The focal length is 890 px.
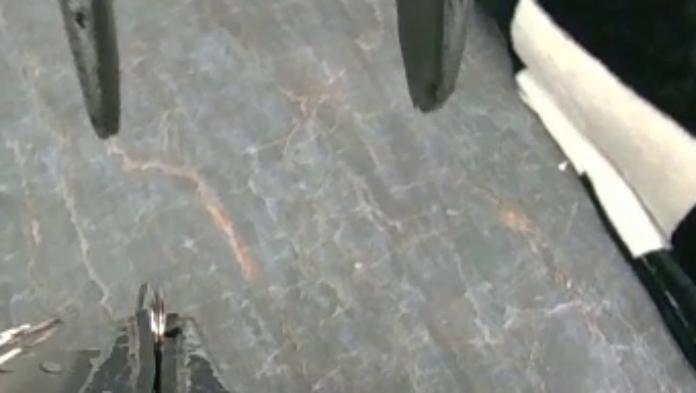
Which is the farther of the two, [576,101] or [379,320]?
[576,101]

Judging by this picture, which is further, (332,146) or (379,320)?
(332,146)

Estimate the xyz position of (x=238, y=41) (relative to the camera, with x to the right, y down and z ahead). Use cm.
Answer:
(-7.6, -10.5, 60.5)

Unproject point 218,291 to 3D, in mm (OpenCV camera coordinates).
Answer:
(-75, 54, 502)

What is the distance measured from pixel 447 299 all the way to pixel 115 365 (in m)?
0.428

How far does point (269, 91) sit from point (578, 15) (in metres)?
0.188

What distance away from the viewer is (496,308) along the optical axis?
1.751 feet

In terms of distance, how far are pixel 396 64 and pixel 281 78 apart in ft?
0.263

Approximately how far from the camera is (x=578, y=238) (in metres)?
0.571

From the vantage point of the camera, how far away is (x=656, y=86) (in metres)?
0.519

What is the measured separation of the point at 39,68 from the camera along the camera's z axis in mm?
562

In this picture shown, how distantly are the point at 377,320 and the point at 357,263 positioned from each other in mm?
37

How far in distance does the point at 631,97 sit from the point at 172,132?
0.868ft

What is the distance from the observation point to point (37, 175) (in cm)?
51.9

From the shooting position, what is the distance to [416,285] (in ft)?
1.741

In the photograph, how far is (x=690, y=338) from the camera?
535mm

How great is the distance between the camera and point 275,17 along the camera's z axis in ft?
2.046

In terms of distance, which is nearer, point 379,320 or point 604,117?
point 379,320

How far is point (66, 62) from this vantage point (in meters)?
0.568

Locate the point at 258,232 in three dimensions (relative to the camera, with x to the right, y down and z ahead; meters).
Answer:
(-0.054, 0.021, 0.529)

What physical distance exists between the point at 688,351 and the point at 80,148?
14.62 inches
